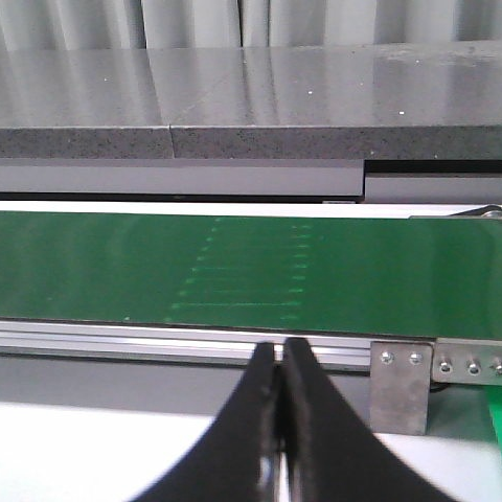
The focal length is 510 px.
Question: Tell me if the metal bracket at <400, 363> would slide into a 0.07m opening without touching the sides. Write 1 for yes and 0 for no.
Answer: 1

